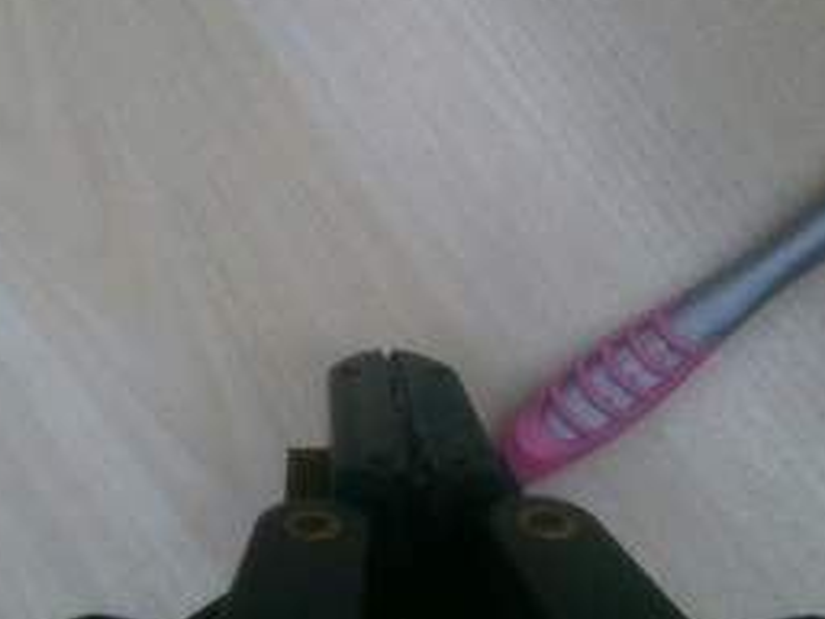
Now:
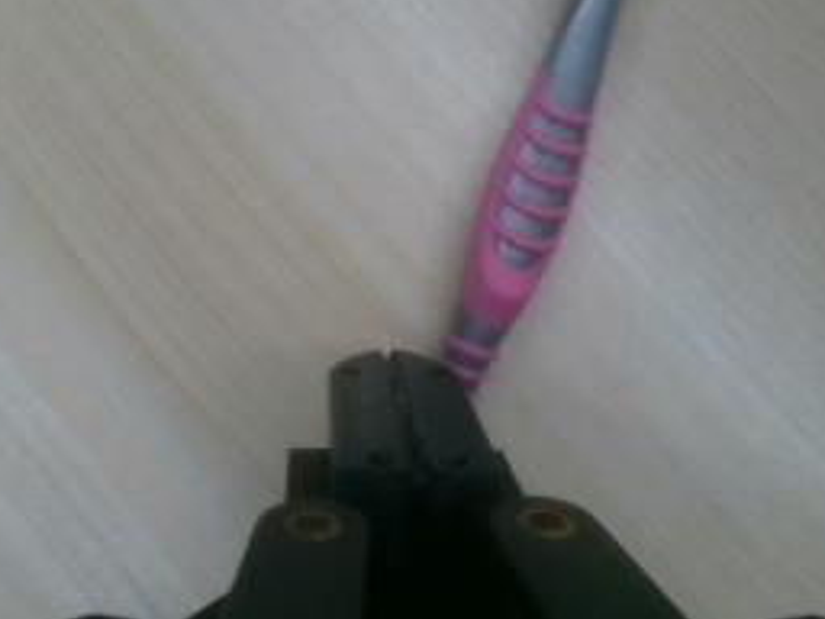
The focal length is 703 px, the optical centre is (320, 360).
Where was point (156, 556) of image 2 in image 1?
out of view
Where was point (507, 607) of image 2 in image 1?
on the gripper
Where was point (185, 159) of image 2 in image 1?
hidden
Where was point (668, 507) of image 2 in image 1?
out of view
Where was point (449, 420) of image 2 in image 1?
on the gripper
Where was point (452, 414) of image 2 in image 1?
on the gripper
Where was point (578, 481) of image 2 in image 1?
out of view
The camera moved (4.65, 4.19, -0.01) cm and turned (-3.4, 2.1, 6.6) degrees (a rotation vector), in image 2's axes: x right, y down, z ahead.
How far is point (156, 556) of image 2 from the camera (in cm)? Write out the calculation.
Match in image 1: out of view, so can't triangulate
Depth by eye ≈ 12.5 cm
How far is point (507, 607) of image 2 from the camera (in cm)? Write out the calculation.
Match in image 1: it moves with the camera, so can't triangulate
Depth by eye ≈ 6.6 cm
